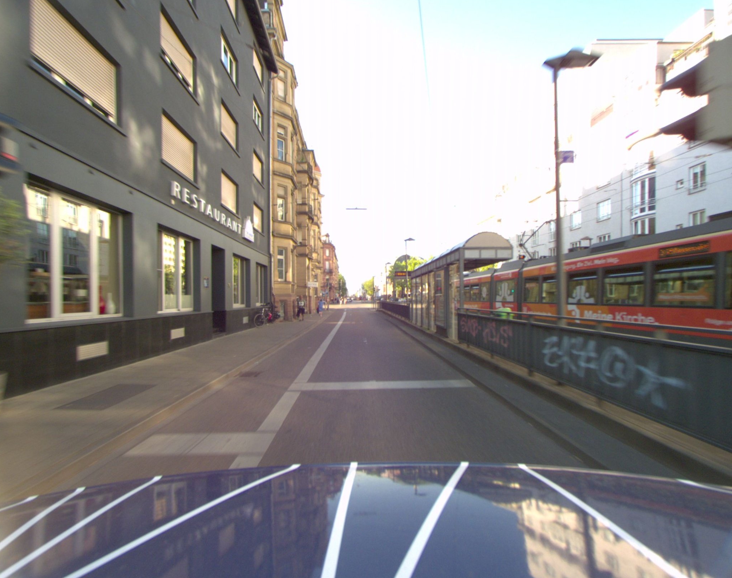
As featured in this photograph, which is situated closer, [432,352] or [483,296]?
[432,352]

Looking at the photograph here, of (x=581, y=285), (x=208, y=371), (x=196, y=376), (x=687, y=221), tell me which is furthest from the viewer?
(x=687, y=221)

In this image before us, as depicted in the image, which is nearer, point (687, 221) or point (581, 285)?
point (581, 285)

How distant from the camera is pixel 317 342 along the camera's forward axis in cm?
1245

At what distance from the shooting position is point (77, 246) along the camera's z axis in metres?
7.08

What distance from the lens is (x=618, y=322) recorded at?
10.3 meters

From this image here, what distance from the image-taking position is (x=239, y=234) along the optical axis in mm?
14120

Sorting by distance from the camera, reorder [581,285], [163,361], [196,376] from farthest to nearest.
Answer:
[581,285] → [163,361] → [196,376]

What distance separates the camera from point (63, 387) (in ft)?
17.1

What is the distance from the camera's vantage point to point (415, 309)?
49.6 ft

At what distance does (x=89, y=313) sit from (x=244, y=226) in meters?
9.19

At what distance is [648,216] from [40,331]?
1219 inches

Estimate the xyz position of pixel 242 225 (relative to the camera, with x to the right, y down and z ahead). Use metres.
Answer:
(-5.65, -2.85, 14.69)

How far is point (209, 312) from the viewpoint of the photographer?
1088 centimetres

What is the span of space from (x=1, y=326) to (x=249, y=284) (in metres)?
11.3

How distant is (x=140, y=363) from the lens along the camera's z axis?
7.35 meters

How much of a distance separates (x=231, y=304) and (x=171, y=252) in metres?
3.90

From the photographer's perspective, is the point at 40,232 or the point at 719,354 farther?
the point at 719,354

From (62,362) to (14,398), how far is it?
2.67 ft

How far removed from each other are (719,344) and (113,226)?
1357 centimetres

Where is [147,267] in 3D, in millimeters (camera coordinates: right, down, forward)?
(-5253, -497, 7641)

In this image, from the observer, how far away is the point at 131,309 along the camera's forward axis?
7.07m

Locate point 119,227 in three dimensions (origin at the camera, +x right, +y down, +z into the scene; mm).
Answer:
(-5432, -1345, 7012)
